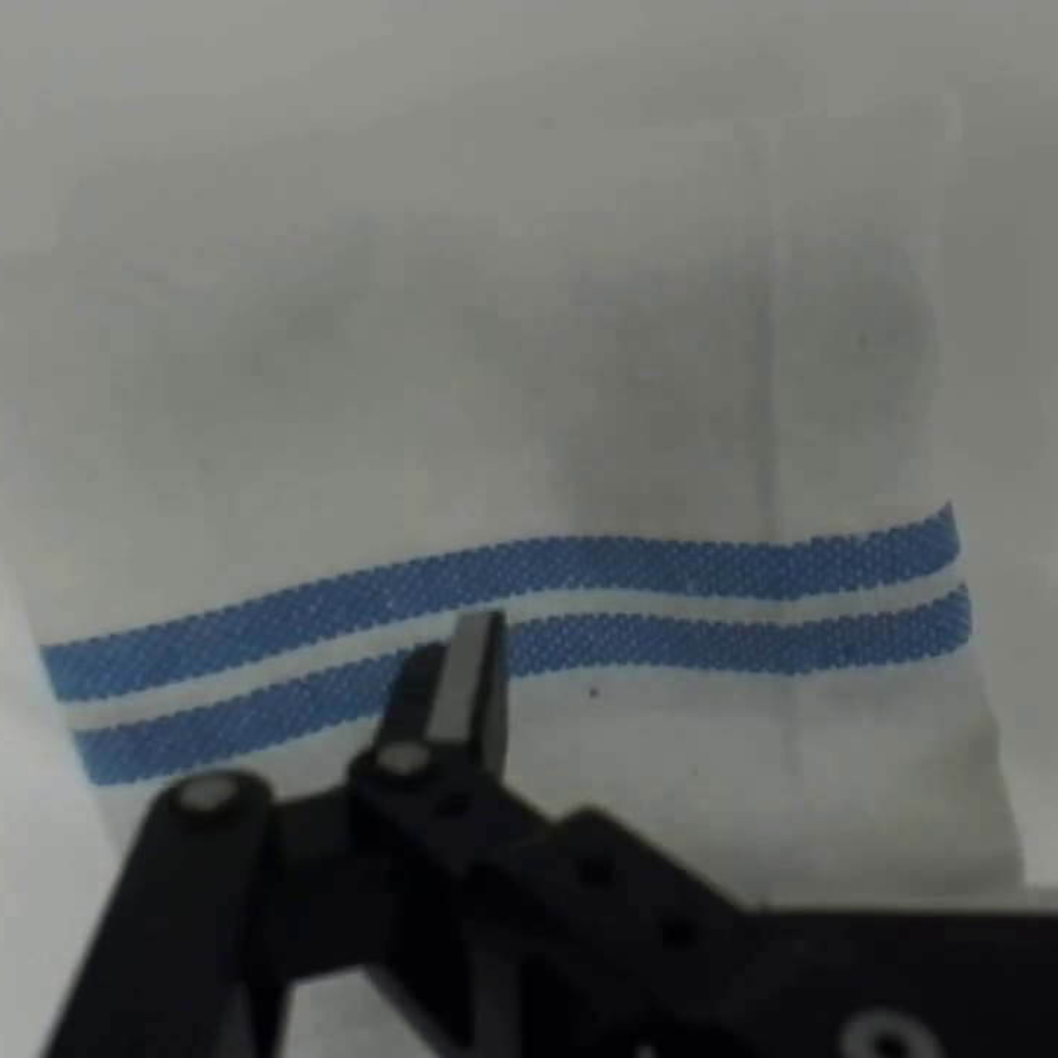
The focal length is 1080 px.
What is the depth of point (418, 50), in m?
0.168
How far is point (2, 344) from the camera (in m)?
0.177
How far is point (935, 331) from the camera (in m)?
0.186
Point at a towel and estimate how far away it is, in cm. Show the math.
Position in the image: (478, 350)
Endpoints: (0, 539), (937, 460)
Size in pixels = sqrt((937 - 0)^2 + (539 - 460)^2) = 940 px
True size ≈ 16.5 cm
Depth = focal length * true size / size in pixels = 1080 * 16.5 / 940 = 19.0 cm
